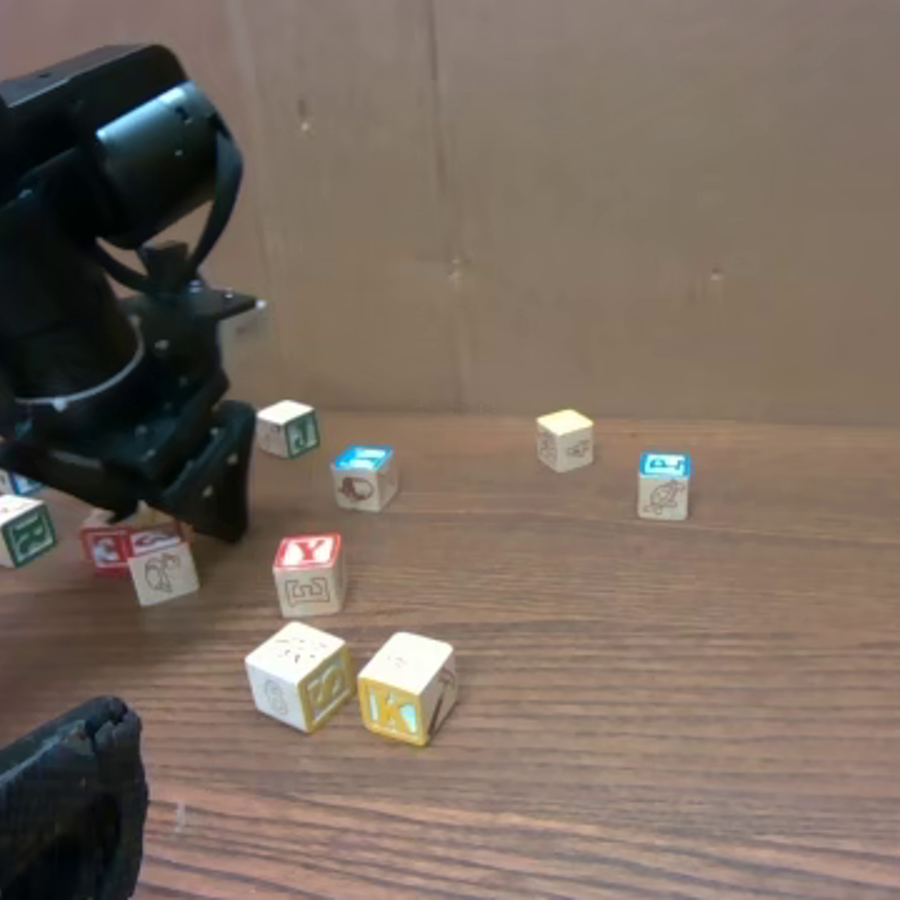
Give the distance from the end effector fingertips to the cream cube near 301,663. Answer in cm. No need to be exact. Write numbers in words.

Twenty-seven centimetres.

